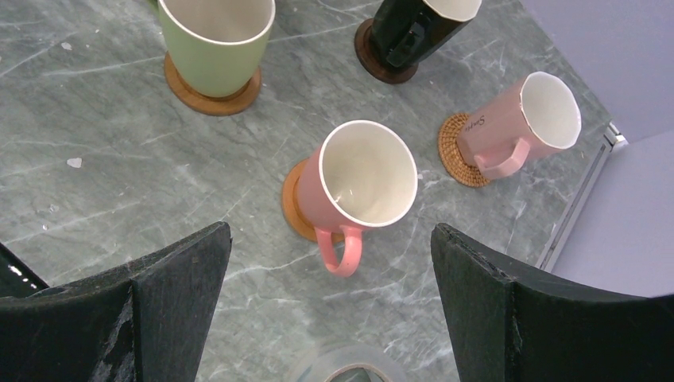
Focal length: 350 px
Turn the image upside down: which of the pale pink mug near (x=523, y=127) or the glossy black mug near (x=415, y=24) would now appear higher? The pale pink mug
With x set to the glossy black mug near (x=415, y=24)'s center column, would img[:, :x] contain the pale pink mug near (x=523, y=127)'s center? No
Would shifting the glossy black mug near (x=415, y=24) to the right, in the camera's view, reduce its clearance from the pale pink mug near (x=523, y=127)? Yes
